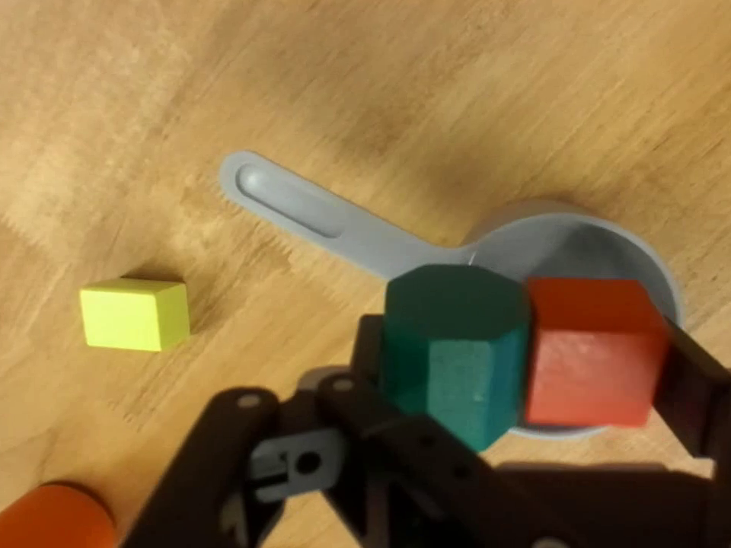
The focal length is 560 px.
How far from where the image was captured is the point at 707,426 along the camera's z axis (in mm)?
123

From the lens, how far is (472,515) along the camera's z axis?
74mm

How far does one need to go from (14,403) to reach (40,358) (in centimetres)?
3.5

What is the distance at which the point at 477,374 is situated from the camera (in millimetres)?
132

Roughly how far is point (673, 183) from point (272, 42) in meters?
0.175

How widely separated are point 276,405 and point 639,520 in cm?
6.9

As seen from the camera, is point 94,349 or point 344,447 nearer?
point 344,447

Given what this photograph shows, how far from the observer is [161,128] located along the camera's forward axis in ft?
0.822

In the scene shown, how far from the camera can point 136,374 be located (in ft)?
0.966

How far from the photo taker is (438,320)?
136mm

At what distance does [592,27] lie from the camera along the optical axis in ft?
0.690

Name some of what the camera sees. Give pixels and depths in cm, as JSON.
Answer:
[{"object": "red block", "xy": [592, 351], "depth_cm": 13.7}, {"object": "green block", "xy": [458, 343], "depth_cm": 12.9}, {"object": "yellow cube", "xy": [130, 314], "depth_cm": 24.9}, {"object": "handle", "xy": [314, 213], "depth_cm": 19.3}]

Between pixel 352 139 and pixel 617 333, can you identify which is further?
pixel 352 139

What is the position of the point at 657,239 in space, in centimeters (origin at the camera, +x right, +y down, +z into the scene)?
(12.6, -1.5, 23.1)

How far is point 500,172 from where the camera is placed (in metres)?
0.233

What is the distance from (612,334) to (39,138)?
0.253 metres

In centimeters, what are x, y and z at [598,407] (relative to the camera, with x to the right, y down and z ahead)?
(6.1, 3.5, 14.2)

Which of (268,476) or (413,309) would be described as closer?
(268,476)
